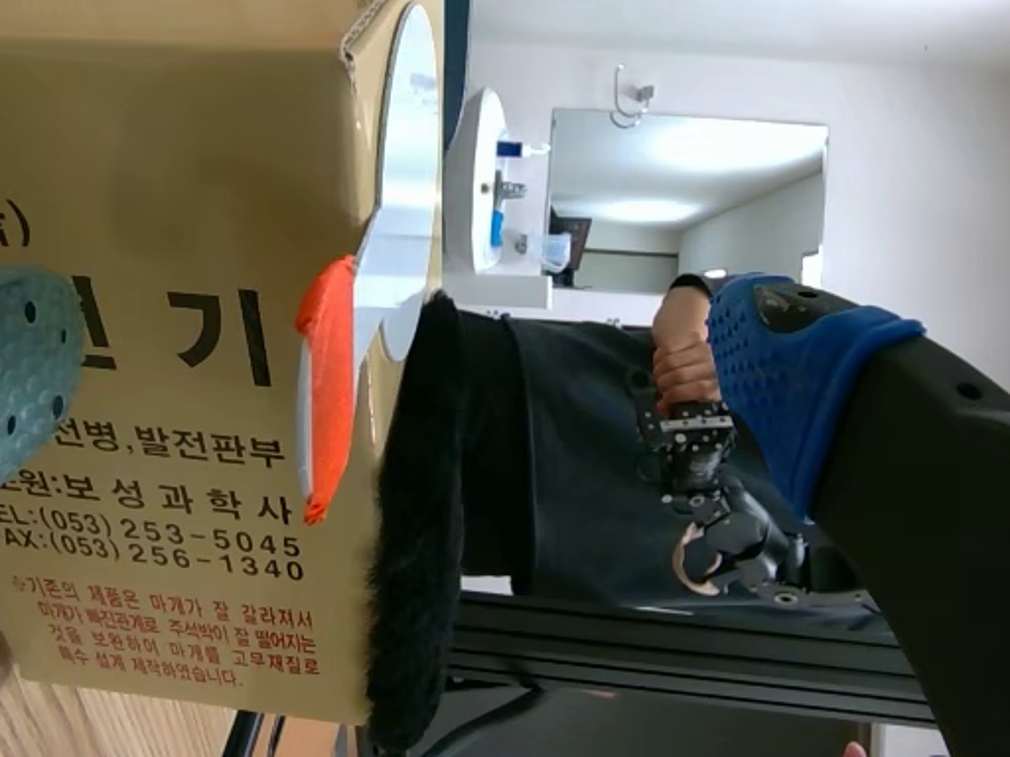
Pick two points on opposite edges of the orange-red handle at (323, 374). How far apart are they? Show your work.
Real size ≈ 3.1 cm
Edge pixels: (322, 519), (325, 267)
Size in pixels = sqrt((325 - 322)^2 + (519 - 267)^2) = 252 px
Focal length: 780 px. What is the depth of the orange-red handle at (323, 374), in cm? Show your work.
Distance from the camera = focal length * real size / size in pixels = 780 * 3.1 / 252 = 9.6 cm
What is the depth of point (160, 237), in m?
0.12
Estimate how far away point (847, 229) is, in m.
2.45
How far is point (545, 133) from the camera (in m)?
2.59
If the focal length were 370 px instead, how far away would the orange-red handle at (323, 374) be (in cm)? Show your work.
Distance from the camera = focal length * real size / size in pixels = 370 * 3.1 / 252 = 4.6 cm
